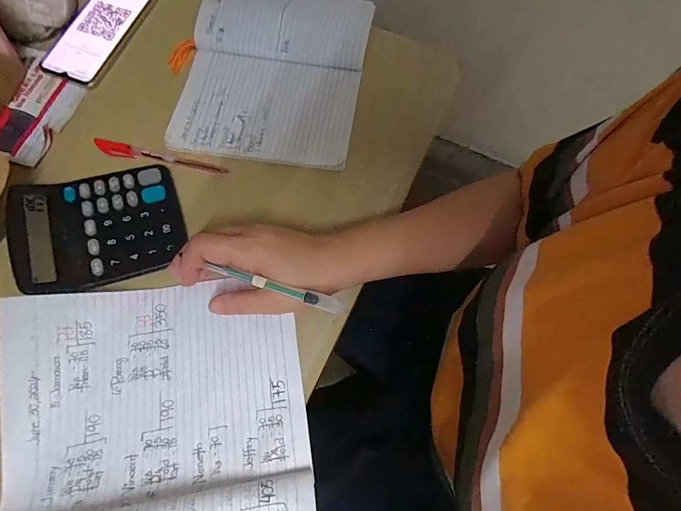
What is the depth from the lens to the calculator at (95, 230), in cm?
36.3
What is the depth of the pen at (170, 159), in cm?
40.6
